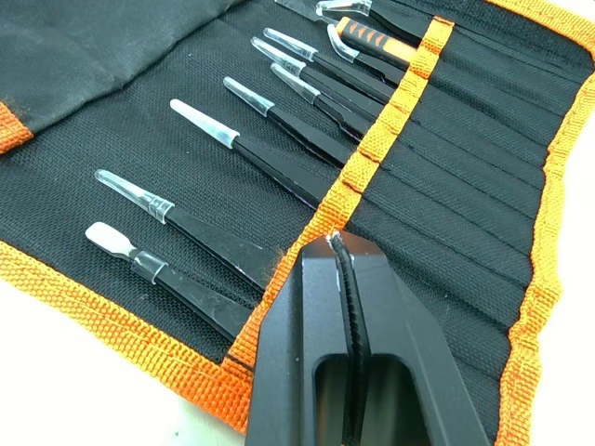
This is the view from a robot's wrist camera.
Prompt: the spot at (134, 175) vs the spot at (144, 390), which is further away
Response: spot at (134, 175)

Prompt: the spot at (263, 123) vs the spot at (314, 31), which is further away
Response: spot at (314, 31)

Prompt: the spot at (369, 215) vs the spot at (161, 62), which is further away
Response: spot at (161, 62)

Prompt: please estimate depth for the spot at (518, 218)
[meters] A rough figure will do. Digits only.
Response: 0.13

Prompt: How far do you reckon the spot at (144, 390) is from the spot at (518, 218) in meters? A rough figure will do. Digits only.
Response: 0.13

